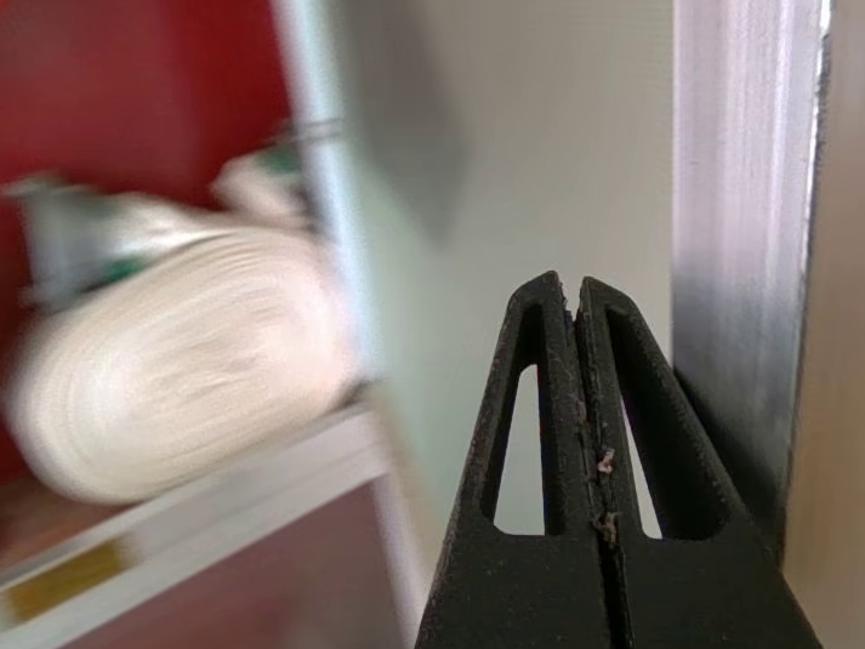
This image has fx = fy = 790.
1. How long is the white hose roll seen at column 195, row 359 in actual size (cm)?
27.4 cm
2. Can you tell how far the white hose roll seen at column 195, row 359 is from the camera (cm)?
67.7 cm
